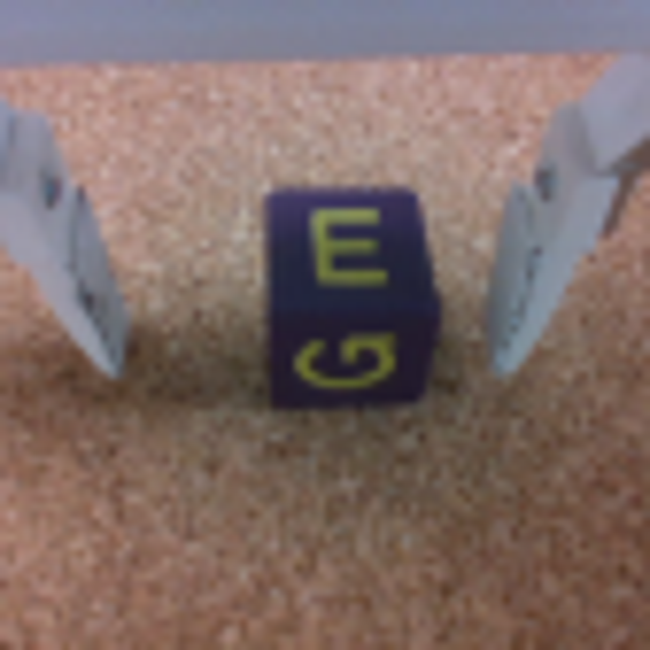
what depth is the dark purple block at
Use inches. Tell me briefly. Not visible? Then just say not visible. Answer: Looks like 6.1 in.
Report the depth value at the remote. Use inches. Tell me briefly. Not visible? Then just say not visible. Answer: not visible
